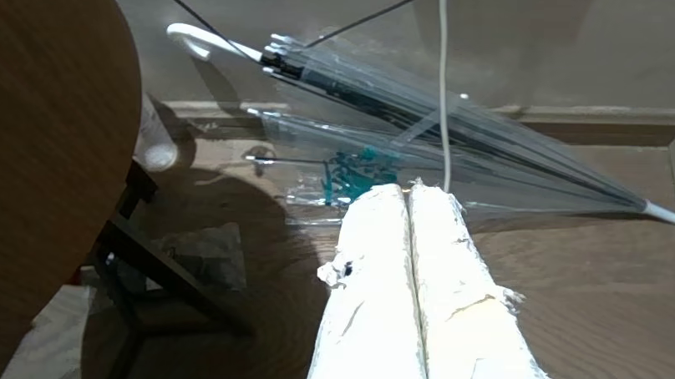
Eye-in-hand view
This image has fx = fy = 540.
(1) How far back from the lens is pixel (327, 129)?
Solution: roughly 73 centimetres
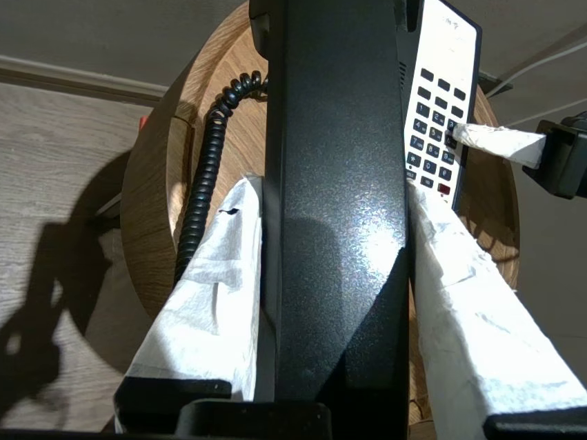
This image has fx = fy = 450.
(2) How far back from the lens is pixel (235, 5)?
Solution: roughly 58 centimetres
